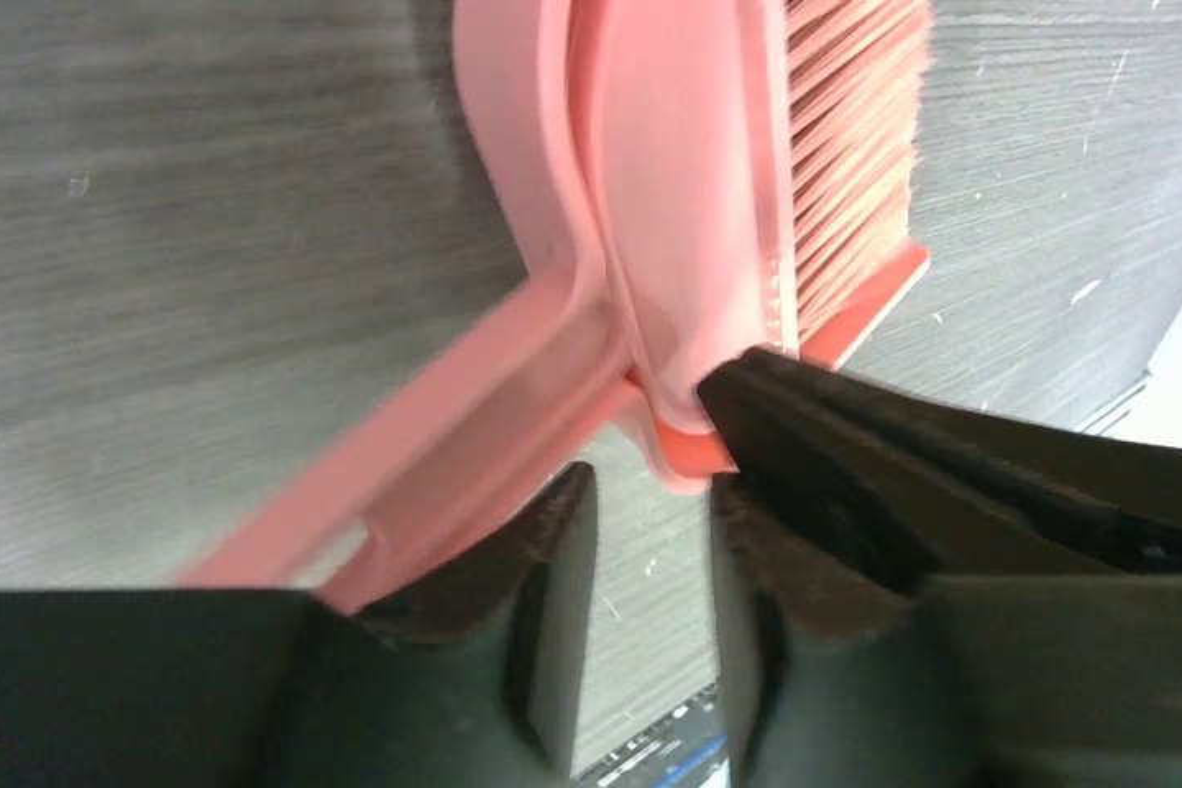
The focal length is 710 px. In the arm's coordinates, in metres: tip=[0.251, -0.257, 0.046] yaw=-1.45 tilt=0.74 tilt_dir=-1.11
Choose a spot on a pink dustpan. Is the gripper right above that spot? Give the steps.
Pink dustpan: pixel (624, 94)
Spot straight below the gripper: (561, 411)
Error right in the picture ≈ -0.001 m
Error up in the picture ≈ 0.078 m
Picture right, in the arm's axes = (cos(yaw), sin(yaw)) = (cos(-1.45), sin(-1.45)) = (0.121, -0.993)
Picture up, in the arm's axes = (-sin(yaw), cos(yaw)) = (0.993, 0.121)
Move = error right × picture right + error up × picture up = -0.001 × (0.121, -0.993) + 0.078 × (0.993, 0.121) = (0.077, 0.010) m
New position = tip + move = (0.251, -0.257) + (0.077, 0.010) = (0.328, -0.247) m
Length of the move = √(0.077² + 0.010²) = 0.078 m
Lined up (within 0.02 m)? 0.078 ≥ 0.02, so no
